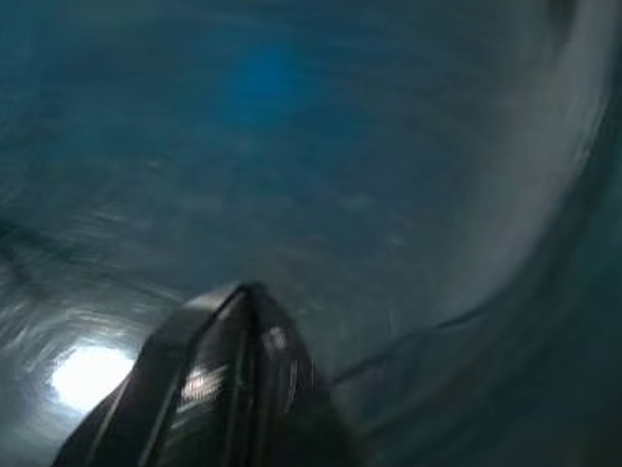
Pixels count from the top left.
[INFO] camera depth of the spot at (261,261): 132 mm
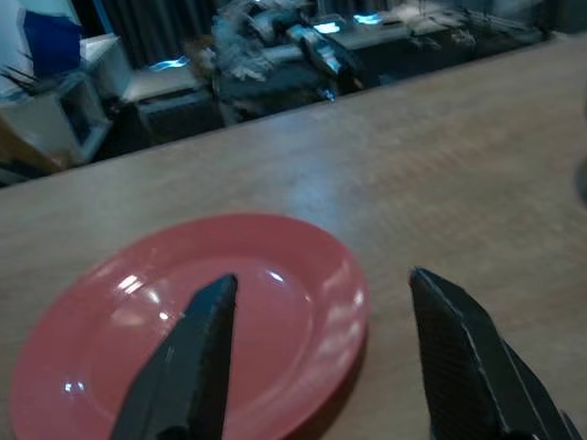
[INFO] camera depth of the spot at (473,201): 340 mm
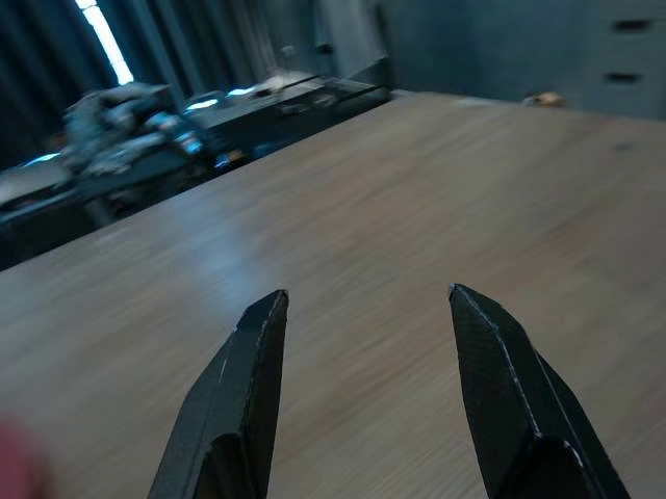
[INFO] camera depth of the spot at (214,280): 397 mm
